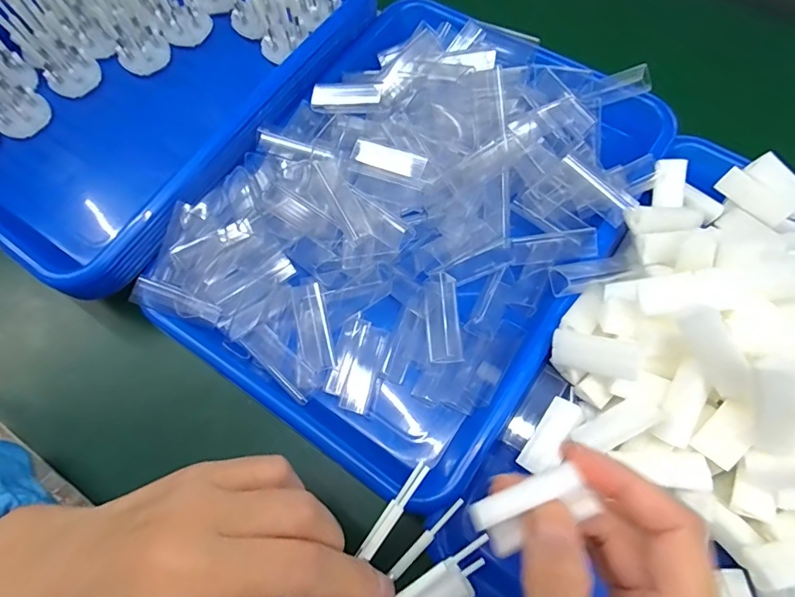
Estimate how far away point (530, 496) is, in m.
0.19
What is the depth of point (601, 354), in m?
0.25
